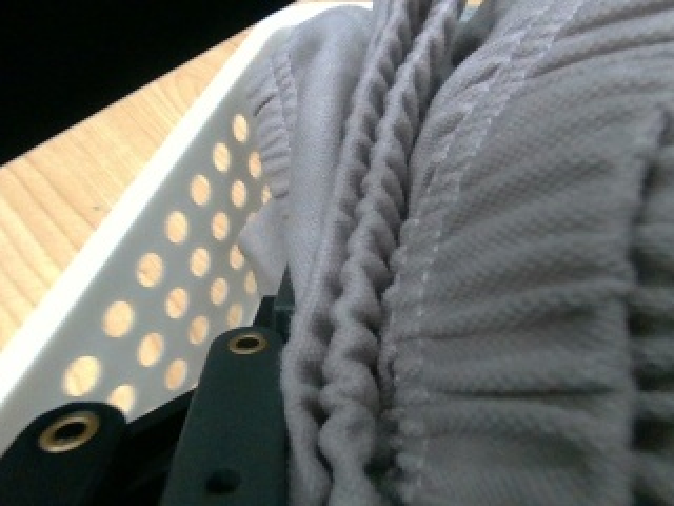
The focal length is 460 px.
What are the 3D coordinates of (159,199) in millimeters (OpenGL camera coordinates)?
(-44, 13, -114)

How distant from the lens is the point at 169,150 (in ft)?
0.40

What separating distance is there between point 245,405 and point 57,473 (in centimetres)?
2.4

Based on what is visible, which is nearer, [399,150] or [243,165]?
[399,150]

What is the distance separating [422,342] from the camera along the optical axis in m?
0.07

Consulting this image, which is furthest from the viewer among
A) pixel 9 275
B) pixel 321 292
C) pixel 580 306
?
pixel 9 275

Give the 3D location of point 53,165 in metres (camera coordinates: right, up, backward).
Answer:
(-0.156, 0.048, -0.254)

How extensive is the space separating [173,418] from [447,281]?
1.88 inches

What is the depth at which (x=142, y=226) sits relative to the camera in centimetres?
10.9

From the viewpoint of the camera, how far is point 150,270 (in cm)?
11.3

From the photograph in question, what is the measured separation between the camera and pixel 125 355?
0.312ft

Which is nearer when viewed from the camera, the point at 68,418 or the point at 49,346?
the point at 68,418

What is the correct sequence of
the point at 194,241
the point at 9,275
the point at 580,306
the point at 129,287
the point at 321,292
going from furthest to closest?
the point at 9,275, the point at 194,241, the point at 129,287, the point at 321,292, the point at 580,306

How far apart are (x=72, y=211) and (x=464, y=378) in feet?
0.74

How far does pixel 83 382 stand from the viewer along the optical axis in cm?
8.7

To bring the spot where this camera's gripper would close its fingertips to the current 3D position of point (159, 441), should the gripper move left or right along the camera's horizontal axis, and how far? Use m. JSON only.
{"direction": "left", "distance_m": 0.038}

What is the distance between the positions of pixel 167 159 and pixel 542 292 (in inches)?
3.85

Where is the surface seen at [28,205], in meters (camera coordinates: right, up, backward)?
(-0.158, 0.024, -0.235)

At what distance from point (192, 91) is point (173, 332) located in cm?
21.2

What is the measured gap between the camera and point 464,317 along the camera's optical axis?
0.07 metres

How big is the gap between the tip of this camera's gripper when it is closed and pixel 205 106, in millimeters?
72

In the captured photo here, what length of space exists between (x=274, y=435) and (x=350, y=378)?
0.01 meters

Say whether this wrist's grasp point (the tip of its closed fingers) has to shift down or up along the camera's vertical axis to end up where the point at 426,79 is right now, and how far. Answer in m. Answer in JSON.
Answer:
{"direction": "up", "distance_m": 0.039}

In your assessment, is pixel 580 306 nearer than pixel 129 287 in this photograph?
Yes

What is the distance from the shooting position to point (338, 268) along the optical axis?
78 mm

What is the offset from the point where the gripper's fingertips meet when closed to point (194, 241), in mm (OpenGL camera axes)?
(-51, 10, -17)

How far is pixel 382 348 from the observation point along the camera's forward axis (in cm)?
7.3
